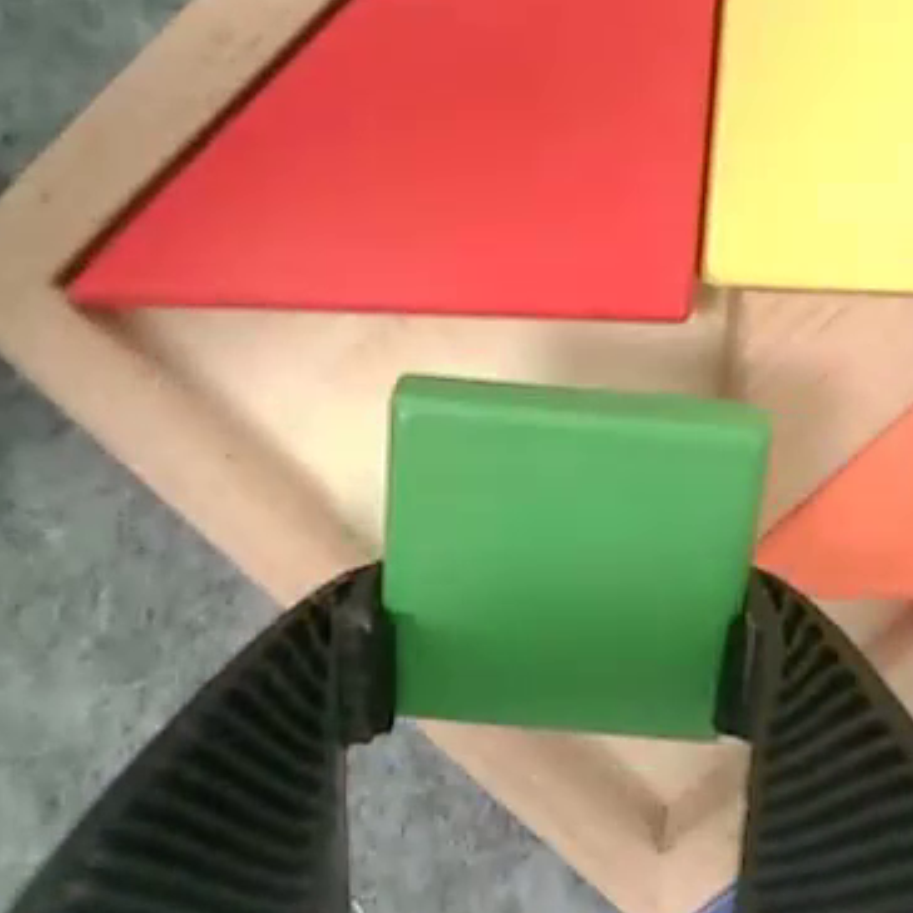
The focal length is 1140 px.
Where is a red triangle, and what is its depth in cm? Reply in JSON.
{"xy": [480, 146], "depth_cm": 12.3}
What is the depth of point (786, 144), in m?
0.126
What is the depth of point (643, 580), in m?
0.113
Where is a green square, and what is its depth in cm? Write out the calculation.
Position in the image: (568, 525)
Opposite edges: (387, 544), (749, 572)
Span in the image = sqrt((749 - 387)**2 + (572 - 544)**2) = 363 px
True span ~ 3.6 cm
Depth = focal length * true span / span in the image = 1140 * 3.6 / 363 = 11.3 cm
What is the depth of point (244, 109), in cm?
12.2
